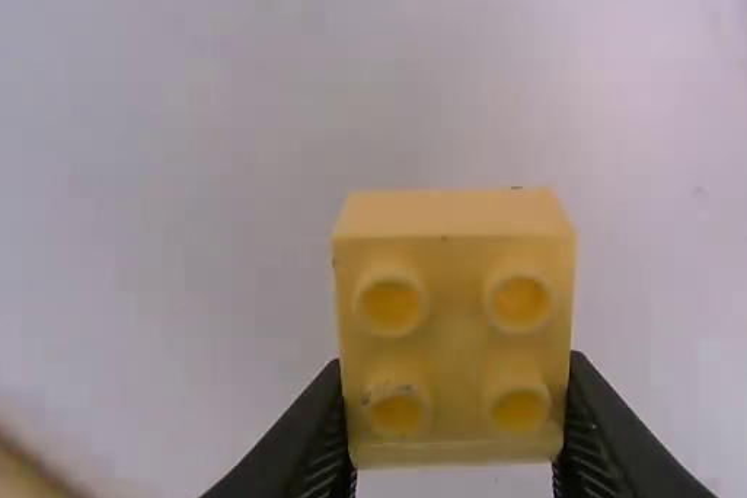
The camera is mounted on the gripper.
### Does the yellow block @ (456, 280) stretch wider than 7.7 centimetres?
no

